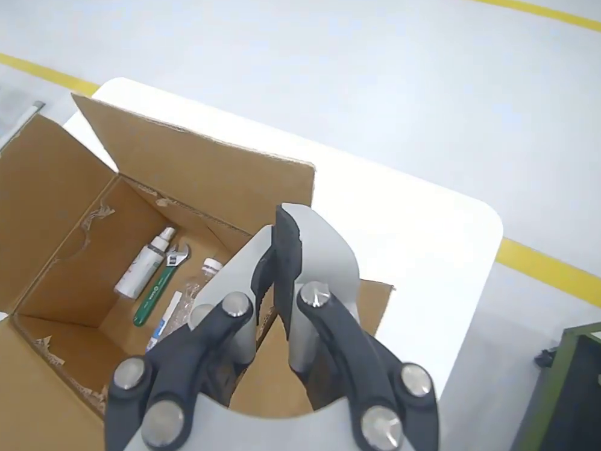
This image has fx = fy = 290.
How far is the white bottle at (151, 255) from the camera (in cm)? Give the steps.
Actual span ≈ 13.4 cm
Edges: (123, 295), (171, 227)
Apparent span = √((171 - 123)² + (295 - 227)²) = 83 px
Distance = focal length × actual span / apparent span = 290 × 13.4 / 83 = 46.8 cm
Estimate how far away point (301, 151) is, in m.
0.558
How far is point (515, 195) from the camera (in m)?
1.039
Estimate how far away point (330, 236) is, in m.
0.103
